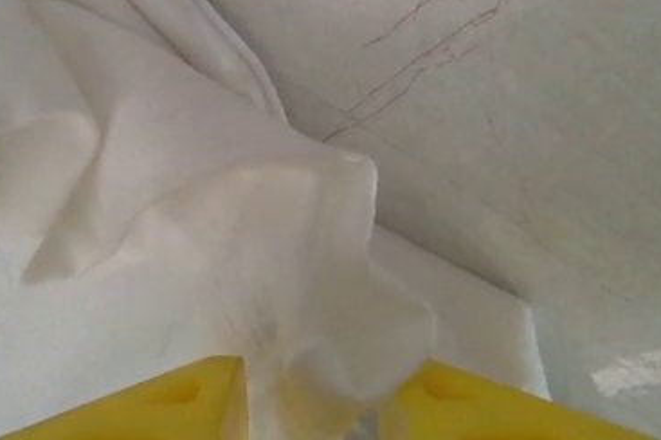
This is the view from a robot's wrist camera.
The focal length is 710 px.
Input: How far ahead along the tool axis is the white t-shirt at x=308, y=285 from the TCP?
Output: Still 0.5 centimetres.
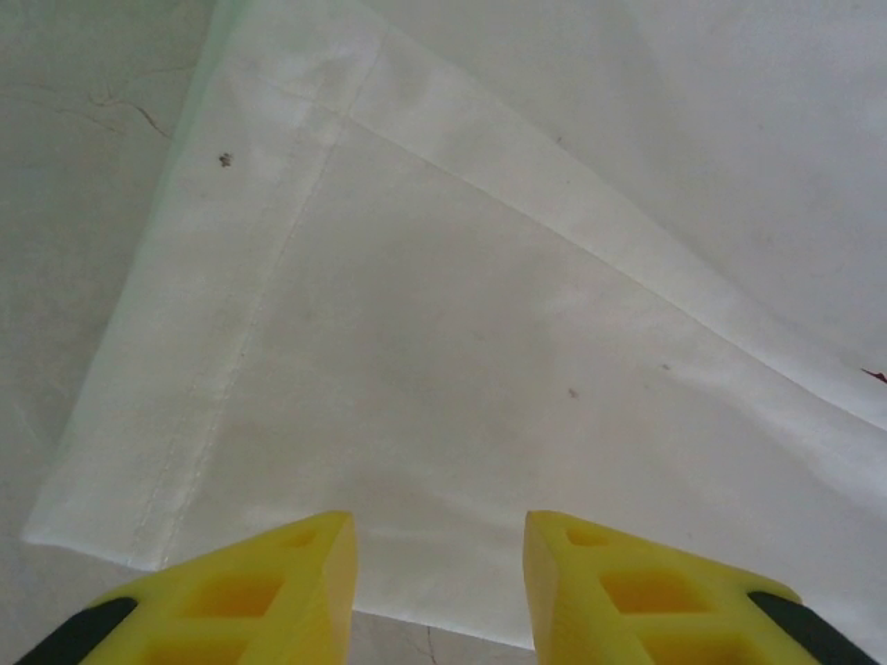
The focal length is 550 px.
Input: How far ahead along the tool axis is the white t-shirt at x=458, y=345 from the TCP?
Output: Still 4.0 centimetres.
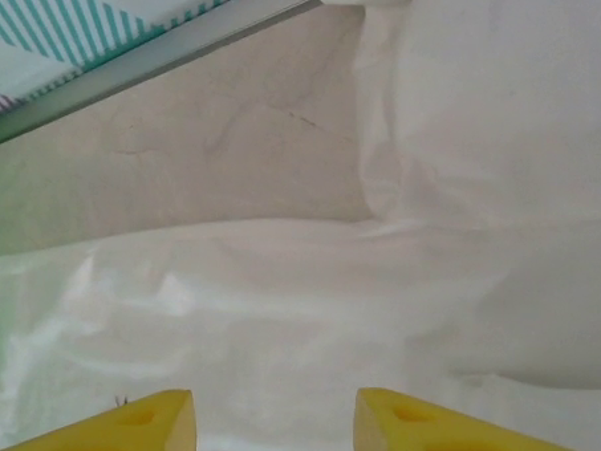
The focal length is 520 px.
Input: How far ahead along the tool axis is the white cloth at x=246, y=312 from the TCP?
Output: Still 16.1 centimetres.
